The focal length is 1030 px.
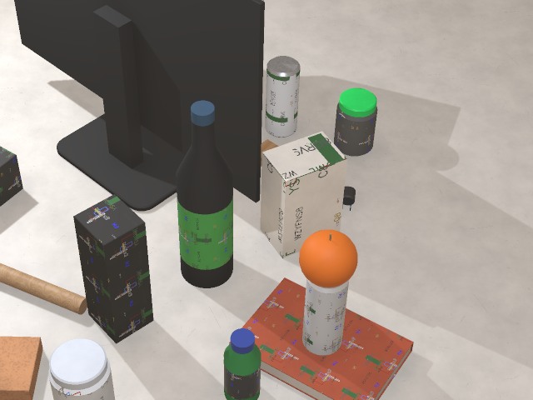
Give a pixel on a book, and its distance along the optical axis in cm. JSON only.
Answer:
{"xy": [336, 372], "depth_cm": 134.6}

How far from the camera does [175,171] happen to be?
1.63 m

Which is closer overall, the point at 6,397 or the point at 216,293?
the point at 6,397

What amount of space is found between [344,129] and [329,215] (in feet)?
0.64

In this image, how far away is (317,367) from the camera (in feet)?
4.43

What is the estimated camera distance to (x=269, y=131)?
170.5cm

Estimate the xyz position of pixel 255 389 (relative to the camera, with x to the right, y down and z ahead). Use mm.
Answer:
(-14, 242, 1315)

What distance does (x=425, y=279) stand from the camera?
4.896 ft

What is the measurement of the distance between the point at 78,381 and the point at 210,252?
309 mm

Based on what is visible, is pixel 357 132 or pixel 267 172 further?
pixel 357 132

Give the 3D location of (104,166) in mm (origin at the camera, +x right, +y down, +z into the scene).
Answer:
(-257, -54, 1634)

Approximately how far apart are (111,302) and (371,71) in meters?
0.73

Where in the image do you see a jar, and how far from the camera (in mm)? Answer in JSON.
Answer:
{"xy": [356, 122], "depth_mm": 1621}

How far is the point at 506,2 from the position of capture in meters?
2.01

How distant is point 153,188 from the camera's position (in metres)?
1.60

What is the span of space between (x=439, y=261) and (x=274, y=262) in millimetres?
244

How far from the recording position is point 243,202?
159.8 cm

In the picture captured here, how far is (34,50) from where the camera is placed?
5.626 feet

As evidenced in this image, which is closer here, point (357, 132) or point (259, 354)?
point (259, 354)
